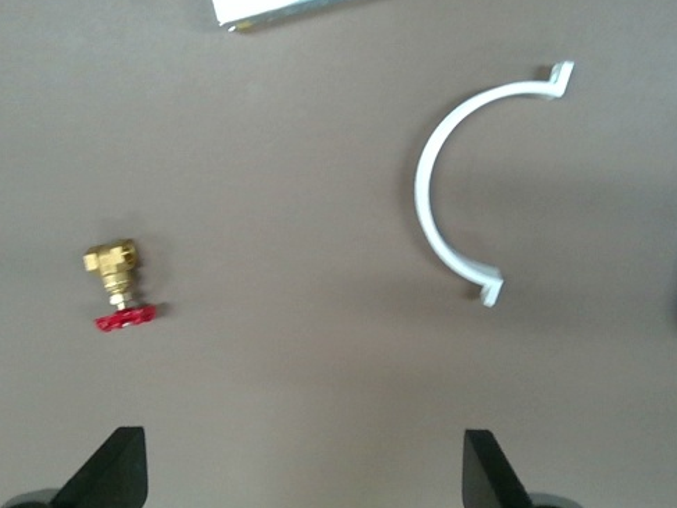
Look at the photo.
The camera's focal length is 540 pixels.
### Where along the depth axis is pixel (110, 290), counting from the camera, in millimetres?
459 millimetres

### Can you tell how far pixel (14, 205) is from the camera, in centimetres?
46.6 centimetres

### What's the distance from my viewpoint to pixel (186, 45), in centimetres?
42.7 centimetres

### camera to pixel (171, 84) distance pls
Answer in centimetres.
43.6 centimetres

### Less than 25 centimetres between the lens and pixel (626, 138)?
nope

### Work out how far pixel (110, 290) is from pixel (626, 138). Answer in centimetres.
44.9 centimetres

